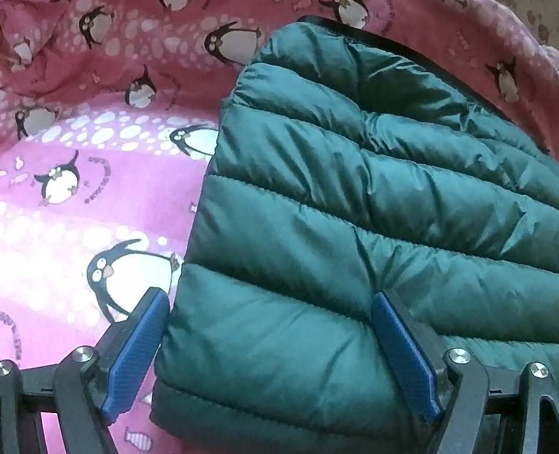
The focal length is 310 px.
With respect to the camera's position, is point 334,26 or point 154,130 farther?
point 154,130

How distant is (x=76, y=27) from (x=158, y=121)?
15.9cm

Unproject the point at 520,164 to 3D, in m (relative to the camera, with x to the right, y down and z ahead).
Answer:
(0.143, -0.036, 0.139)

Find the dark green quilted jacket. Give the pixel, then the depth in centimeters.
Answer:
(399, 228), 12.3 centimeters

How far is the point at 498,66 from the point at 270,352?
346 mm

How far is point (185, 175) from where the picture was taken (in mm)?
211

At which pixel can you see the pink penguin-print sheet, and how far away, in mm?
(24, 199), 174 mm

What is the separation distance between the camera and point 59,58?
229 mm

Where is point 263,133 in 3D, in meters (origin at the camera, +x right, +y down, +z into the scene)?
(-0.007, -0.041, 0.131)

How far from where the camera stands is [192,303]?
105 millimetres

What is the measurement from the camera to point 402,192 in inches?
4.87

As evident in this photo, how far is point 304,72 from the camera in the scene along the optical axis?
0.508 ft

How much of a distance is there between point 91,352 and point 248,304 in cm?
5.6

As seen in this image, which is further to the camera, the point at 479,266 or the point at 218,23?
the point at 218,23

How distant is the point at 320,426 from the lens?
0.087 m

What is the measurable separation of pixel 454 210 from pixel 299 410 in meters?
0.103

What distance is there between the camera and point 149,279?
155 mm

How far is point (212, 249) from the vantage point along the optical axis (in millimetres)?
114

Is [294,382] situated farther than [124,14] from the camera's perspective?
No
